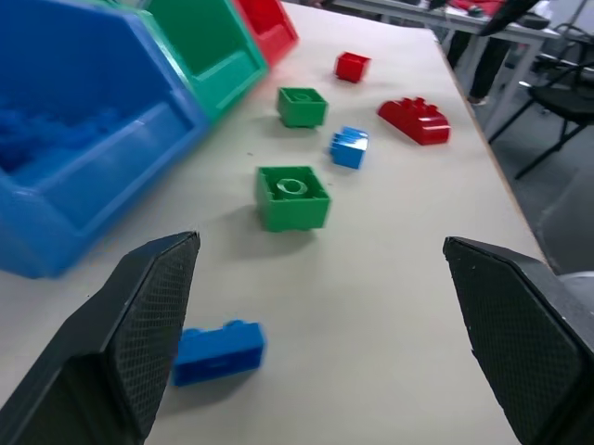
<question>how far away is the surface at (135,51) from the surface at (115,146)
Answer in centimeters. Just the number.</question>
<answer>6.7</answer>
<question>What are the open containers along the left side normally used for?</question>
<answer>Storing and sorting small items</answer>
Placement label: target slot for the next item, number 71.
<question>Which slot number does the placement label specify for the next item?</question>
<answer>The placement label specifies slot number 71.</answer>
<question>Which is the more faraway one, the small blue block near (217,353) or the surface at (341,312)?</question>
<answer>surface at (341,312)</answer>
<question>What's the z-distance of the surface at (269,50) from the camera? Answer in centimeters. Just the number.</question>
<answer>32.3</answer>
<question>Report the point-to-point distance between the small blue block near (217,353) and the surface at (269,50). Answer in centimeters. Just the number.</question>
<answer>28.3</answer>
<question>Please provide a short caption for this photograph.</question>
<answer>Robot gripper above scattered toy bricks</answer>
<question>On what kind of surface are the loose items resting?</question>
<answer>A pale, light-coloured tabletop</answer>
